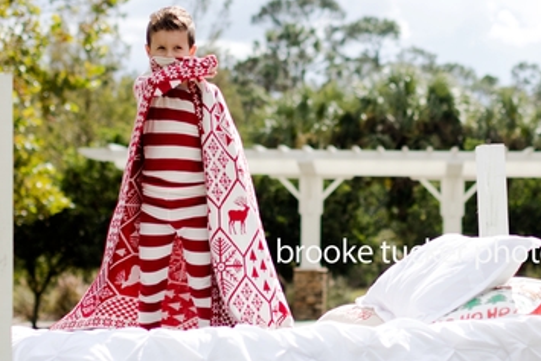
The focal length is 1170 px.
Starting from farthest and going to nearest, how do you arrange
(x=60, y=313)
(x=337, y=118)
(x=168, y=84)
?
(x=337, y=118), (x=60, y=313), (x=168, y=84)

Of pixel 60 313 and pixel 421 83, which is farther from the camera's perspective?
pixel 421 83

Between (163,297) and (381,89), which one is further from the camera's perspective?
(381,89)

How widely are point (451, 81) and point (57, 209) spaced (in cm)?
940

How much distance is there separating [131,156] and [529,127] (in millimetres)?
16398

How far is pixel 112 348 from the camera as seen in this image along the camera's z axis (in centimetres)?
419

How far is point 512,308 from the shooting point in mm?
4746

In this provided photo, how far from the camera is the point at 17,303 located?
17.2 meters

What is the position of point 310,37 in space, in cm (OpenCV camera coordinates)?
(119, -430, 3508)

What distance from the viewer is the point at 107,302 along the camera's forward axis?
478cm

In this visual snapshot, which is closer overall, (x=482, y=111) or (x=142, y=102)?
(x=142, y=102)

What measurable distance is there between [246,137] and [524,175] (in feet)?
22.6

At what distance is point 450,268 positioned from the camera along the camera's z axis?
199 inches

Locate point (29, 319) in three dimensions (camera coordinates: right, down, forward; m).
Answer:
(-3.49, 2.01, 17.05)

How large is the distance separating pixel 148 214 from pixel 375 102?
15867 millimetres

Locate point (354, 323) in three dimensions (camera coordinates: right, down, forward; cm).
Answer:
(37, 64, 519)

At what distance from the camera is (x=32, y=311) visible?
56.0ft

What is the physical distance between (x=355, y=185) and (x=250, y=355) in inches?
621

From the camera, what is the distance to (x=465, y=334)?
177 inches

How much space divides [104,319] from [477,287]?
1.55 m

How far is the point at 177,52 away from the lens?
189 inches

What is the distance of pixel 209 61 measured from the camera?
191 inches

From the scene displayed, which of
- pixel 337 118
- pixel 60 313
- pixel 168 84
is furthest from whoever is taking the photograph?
pixel 337 118
